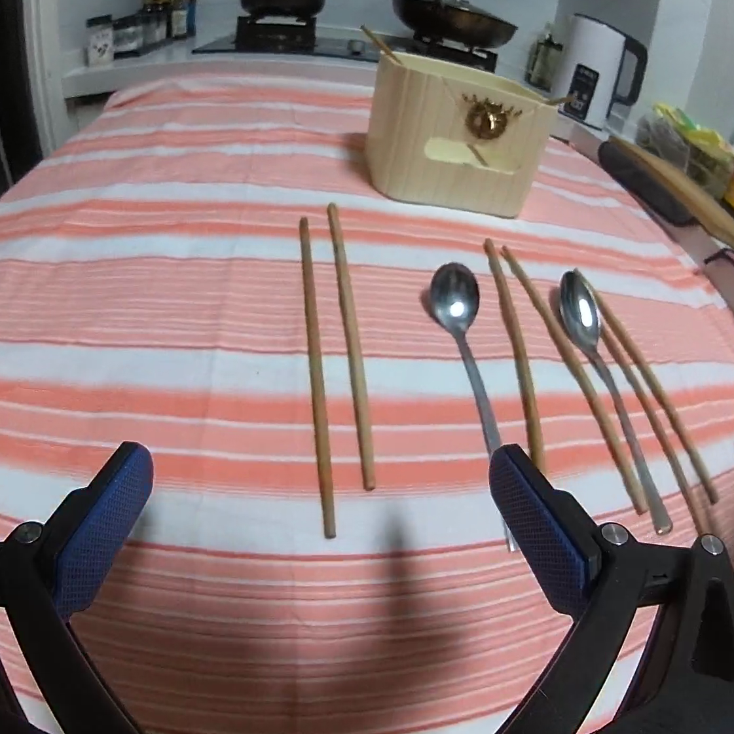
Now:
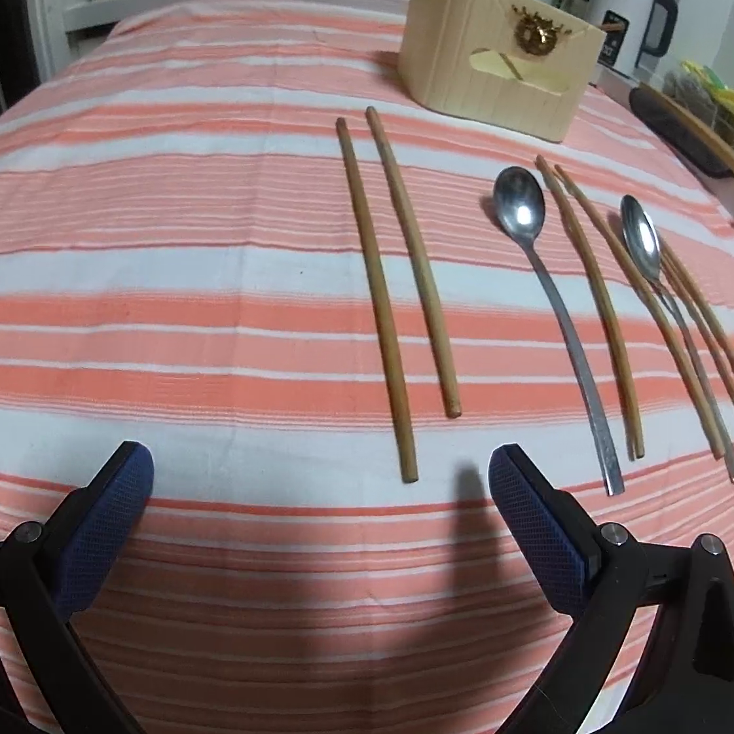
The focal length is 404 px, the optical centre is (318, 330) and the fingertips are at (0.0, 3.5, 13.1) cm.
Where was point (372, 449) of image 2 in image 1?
[303, 513]
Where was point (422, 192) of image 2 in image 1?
[368, 291]
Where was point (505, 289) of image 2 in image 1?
[430, 378]
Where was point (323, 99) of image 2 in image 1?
[291, 195]
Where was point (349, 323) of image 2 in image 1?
[292, 415]
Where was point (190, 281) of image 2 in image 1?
[171, 379]
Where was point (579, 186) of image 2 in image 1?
[524, 265]
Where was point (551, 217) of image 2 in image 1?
[489, 302]
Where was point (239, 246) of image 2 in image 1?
[210, 349]
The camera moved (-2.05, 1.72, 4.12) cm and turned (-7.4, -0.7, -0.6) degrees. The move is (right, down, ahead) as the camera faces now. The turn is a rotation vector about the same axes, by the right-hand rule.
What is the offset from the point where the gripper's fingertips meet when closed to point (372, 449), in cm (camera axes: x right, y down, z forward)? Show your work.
Match in image 1: (303, 513)
Lens distortion: small
With the camera's turn undone = (303, 513) rotated by (7.4, 0.7, 0.6) degrees = (307, 453)
Disparity in x = 307 - 372 = -65 px
Pixels from centre = 307 - 318 = -11 px
Depth = (focal length × move right - pixels from centre × move ahead) / disparity = (404 × (-2.05) - (-11) × 4.12) / (-65) = (-828.2 - (-45.32)) / (-65) = -782.88 / (-65) = 12.0 cm
Right of the camera ≈ 1.7 cm
Down from the camera ≈ 3.7 cm
From the fingertips = (right, down, depth) - fingertips = (1.7, 3.7, 12.0) - (0.0, 3.5, 13.1) = (1.7, 0.2, -1.1) cm
Between the fingers? yes
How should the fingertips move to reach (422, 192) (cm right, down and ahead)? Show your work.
Match in image 1: (368, 291)
Lens distortion: too large to triangulate
Estimated depth ≈ 19.7 cm
Right of the camera ≈ 5.4 cm
Down from the camera ≈ -7.2 cm
From the fingertips = (right, down, depth) - fingertips = (5.4, -7.2, 19.7) - (0.0, 3.5, 13.1) = (5.4, -10.7, 6.6) cm
Between the fingers? no
